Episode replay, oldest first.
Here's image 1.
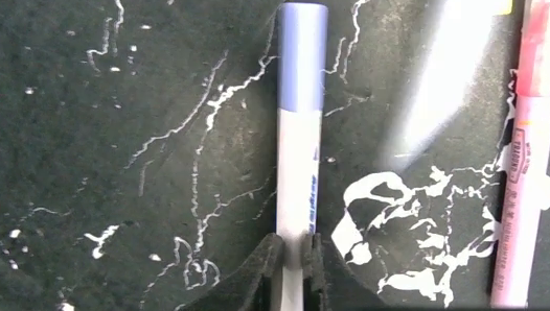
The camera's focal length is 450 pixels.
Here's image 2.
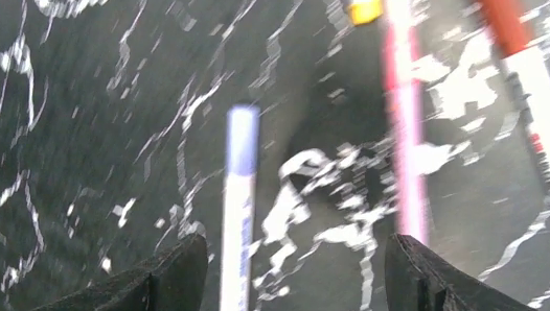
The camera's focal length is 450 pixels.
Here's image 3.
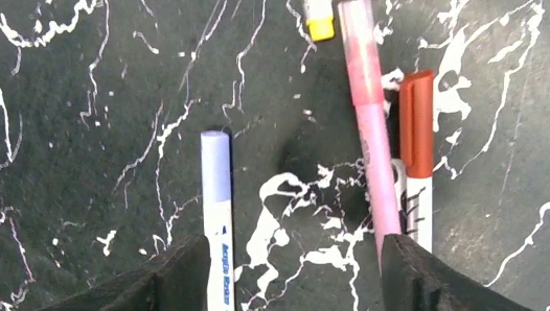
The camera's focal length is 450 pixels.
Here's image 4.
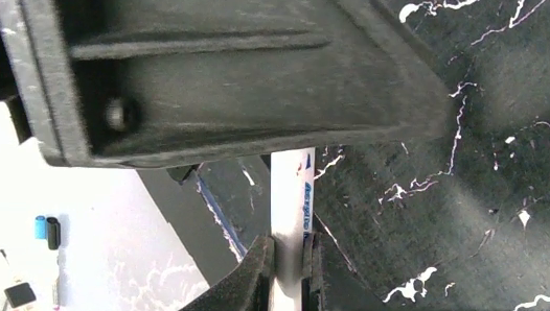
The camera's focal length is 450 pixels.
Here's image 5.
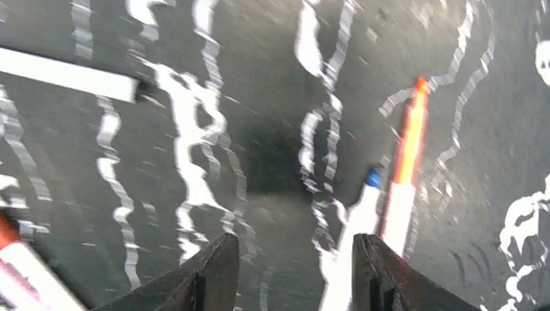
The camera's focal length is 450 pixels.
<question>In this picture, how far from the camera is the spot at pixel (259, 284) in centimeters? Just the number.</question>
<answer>21.9</answer>
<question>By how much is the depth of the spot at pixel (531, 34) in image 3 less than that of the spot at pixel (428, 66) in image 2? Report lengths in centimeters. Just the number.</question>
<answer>2.6</answer>
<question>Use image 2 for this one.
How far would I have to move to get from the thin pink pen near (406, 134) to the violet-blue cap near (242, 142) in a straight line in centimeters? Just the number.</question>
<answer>7.3</answer>
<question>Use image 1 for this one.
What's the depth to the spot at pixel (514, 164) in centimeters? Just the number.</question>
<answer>13.3</answer>
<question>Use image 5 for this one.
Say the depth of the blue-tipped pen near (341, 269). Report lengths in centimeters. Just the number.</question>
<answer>21.2</answer>
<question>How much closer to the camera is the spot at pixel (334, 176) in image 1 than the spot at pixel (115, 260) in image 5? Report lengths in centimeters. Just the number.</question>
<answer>7.4</answer>
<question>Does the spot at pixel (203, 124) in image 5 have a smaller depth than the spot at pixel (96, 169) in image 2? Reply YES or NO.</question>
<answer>YES.</answer>
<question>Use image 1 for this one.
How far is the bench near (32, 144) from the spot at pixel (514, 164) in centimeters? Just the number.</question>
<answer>15.6</answer>
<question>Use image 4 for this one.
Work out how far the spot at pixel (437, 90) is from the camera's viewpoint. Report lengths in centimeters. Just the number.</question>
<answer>9.8</answer>
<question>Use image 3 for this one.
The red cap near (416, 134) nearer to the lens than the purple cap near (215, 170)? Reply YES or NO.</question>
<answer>YES.</answer>
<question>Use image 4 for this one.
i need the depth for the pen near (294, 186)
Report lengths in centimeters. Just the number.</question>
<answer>13.1</answer>
